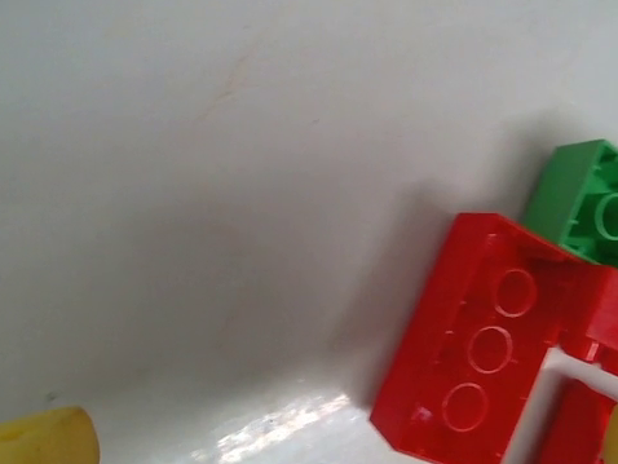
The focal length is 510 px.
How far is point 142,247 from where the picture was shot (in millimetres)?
127

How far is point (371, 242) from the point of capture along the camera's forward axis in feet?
0.46

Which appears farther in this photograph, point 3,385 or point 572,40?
point 572,40

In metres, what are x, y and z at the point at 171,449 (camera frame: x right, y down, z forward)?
(-0.035, 0.055, 0.130)

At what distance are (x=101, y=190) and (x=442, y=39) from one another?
0.10 meters

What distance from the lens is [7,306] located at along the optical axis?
0.12 metres

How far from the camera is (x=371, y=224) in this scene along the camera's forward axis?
0.460ft

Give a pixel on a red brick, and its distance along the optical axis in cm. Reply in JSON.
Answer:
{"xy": [476, 348], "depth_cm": 12.5}

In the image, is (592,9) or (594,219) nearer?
(594,219)

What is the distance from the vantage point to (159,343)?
12.8 cm

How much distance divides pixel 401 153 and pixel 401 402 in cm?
6.7

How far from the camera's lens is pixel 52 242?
0.401 ft

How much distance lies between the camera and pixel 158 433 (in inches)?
5.09

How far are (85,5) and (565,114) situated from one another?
0.14m

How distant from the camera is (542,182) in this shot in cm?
14.9

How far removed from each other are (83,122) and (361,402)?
0.334 ft

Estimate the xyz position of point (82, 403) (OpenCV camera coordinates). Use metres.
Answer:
(-0.055, 0.042, 0.125)
